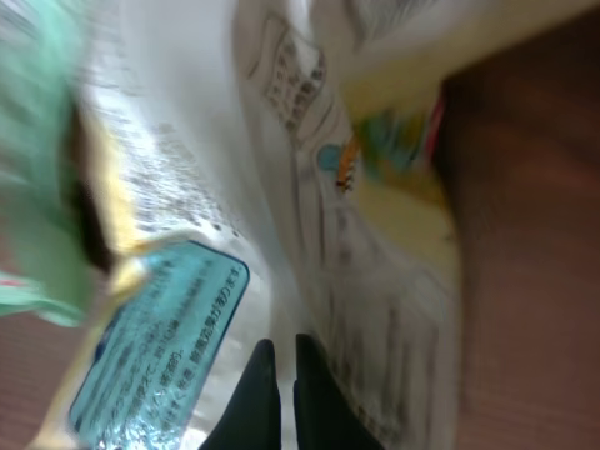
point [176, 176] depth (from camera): 4.6 inches
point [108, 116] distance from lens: 4.7 inches
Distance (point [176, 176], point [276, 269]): 1.6 inches
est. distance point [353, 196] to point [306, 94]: 1.3 inches
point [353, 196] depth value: 4.8 inches
